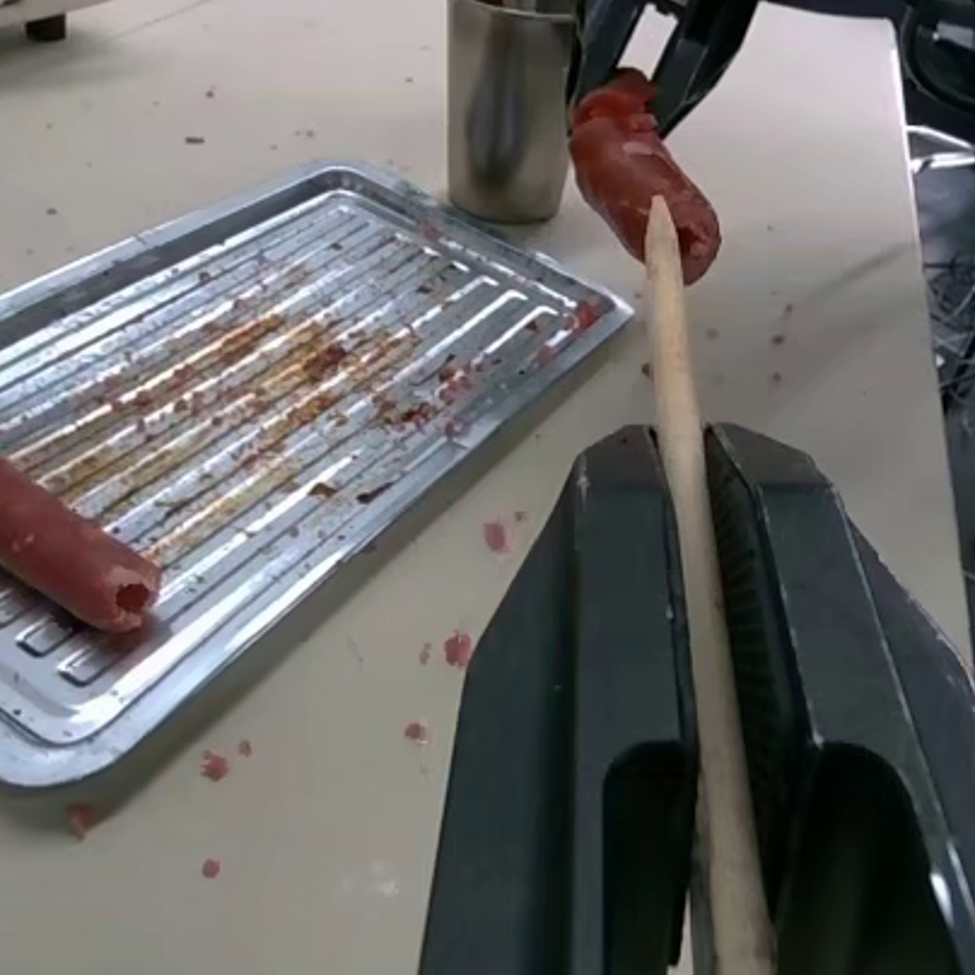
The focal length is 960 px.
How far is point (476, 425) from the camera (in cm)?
26.4
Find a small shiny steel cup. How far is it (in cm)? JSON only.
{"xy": [508, 56], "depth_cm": 34.7}
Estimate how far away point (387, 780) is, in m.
0.179
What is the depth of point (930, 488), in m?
0.288
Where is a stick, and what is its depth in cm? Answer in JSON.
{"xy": [727, 843], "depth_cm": 6.5}
